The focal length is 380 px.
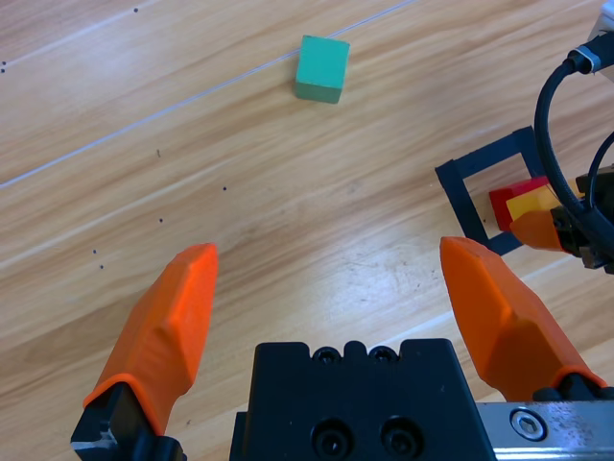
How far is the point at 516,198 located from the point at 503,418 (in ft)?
0.934

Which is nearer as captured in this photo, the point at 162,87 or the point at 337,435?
the point at 337,435

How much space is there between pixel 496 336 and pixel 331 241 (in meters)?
0.262

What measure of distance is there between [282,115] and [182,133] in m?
0.095

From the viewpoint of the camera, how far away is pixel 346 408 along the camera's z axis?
6.7 cm

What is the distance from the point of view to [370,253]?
358 mm

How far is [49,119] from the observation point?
351mm

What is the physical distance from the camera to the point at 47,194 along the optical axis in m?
0.352

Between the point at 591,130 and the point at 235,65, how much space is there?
0.346 meters

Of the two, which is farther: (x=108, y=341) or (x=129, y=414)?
(x=108, y=341)

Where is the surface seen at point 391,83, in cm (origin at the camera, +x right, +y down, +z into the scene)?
(8.1, -14.2, 35.5)

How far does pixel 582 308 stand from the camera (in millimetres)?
363

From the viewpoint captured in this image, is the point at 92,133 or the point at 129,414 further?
the point at 92,133

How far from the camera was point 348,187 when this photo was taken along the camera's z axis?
0.357m

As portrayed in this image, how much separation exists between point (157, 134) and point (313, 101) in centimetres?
14.9

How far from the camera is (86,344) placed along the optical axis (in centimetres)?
35.5

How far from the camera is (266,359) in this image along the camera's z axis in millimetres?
78

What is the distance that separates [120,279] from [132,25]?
0.239 metres

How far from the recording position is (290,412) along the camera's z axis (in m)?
0.067

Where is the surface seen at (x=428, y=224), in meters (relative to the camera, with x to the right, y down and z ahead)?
(0.116, -0.009, 0.359)

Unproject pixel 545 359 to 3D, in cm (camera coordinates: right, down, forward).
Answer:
(5.4, 2.9, 8.5)
